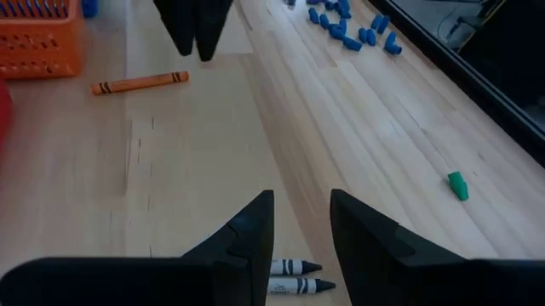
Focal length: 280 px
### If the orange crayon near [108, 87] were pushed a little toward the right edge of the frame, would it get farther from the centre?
no

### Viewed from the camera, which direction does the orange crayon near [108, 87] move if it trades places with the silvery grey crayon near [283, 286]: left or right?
right

